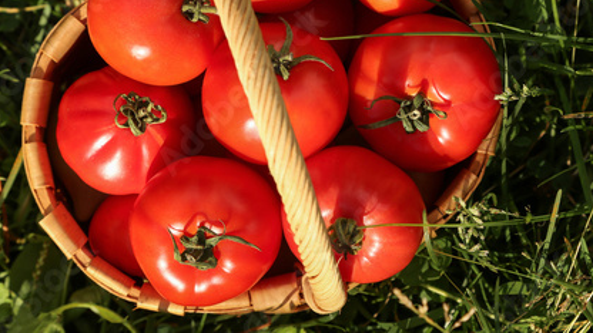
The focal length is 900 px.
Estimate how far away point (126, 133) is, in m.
0.46
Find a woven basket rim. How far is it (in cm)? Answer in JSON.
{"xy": [137, 289], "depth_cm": 47.2}
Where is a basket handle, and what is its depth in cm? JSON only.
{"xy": [265, 107], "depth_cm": 38.9}
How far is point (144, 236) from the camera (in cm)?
43.5
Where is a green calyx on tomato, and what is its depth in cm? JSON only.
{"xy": [203, 248], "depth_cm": 41.7}
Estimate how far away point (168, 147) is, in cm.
47.0
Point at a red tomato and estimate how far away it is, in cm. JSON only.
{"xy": [432, 88], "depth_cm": 44.2}
